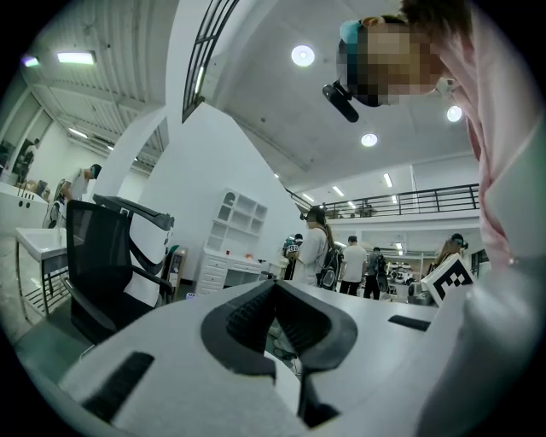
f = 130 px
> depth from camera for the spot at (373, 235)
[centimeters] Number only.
412
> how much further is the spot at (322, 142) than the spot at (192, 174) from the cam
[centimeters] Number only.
291
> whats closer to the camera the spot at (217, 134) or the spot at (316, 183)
spot at (217, 134)
